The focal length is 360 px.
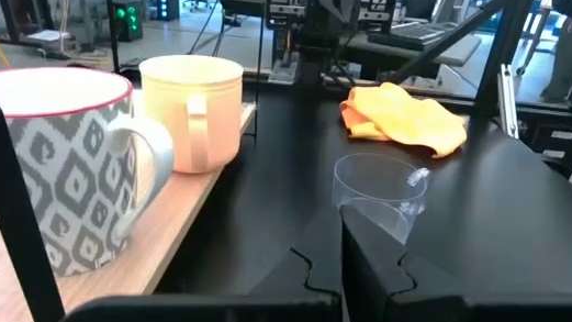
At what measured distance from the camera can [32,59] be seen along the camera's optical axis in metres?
3.76

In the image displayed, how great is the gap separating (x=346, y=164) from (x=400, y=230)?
0.07 meters

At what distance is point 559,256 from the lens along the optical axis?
32.7 centimetres

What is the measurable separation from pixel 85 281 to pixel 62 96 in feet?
0.35

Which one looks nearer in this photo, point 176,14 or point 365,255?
point 365,255

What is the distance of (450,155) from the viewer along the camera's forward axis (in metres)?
0.52

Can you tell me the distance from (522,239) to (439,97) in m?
0.47

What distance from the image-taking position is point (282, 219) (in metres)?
0.35

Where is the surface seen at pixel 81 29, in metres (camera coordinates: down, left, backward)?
(-1.621, 2.503, -4.497)

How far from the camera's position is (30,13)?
157.56 inches

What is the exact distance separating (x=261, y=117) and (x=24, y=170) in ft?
1.41

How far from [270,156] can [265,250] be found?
0.18m

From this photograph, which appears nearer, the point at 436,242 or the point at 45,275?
the point at 45,275

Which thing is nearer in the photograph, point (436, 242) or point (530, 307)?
point (530, 307)

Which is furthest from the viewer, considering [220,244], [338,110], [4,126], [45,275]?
[338,110]

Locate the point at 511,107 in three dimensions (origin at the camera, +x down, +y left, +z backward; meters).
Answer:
(-0.102, -0.425, -0.643)

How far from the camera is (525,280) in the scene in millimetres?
296

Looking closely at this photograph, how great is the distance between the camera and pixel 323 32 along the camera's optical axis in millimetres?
468

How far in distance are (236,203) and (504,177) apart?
0.36 meters

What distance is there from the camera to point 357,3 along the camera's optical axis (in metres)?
0.48

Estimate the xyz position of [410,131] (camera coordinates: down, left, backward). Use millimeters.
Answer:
(-46, -195, -545)

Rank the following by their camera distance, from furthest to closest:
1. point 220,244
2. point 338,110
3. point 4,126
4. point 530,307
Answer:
1. point 338,110
2. point 220,244
3. point 4,126
4. point 530,307

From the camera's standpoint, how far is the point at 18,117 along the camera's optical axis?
0.16 m
